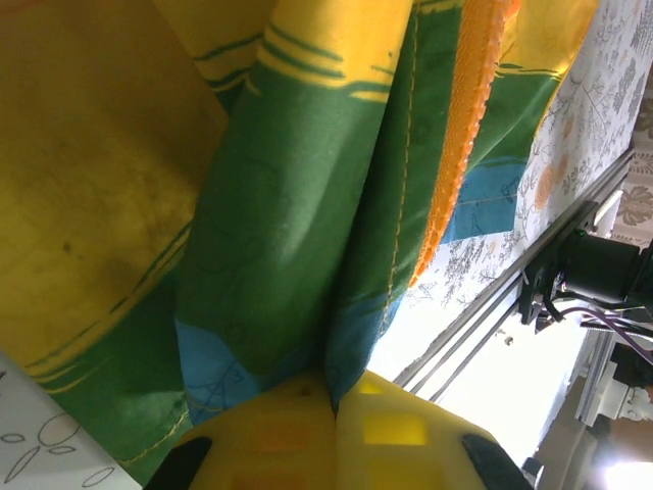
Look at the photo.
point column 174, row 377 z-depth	4.5 inches.
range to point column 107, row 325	3.9 inches.
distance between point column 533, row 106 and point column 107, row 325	9.2 inches.
